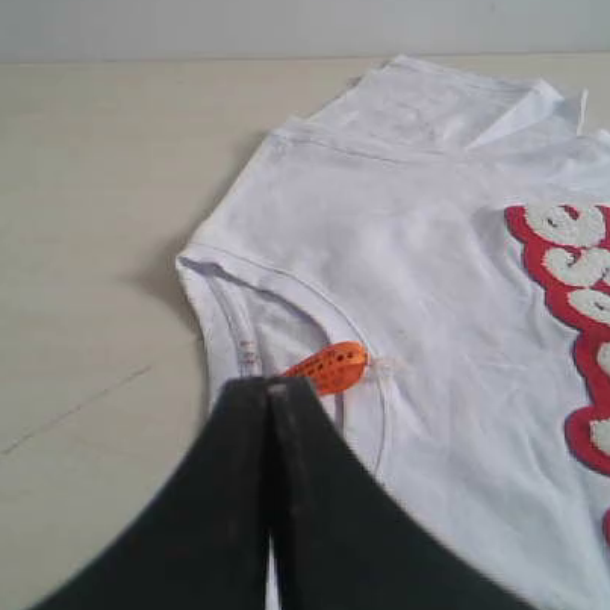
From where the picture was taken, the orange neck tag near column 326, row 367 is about 33.2 centimeters away.
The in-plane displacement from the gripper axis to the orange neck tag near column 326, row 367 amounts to 2.8 centimeters to the right and 10.0 centimeters down.
